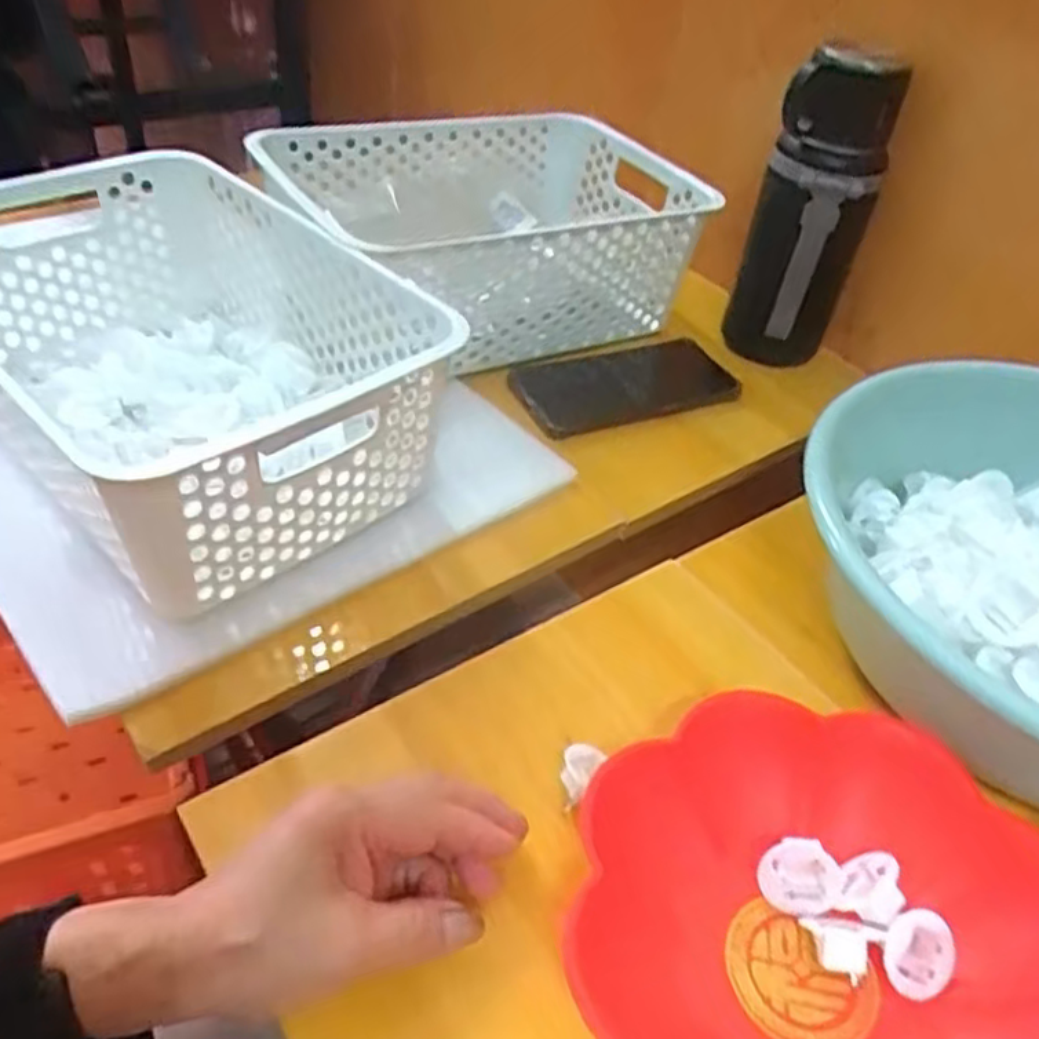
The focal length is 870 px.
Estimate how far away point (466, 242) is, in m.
0.631
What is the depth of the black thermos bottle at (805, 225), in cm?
64.9
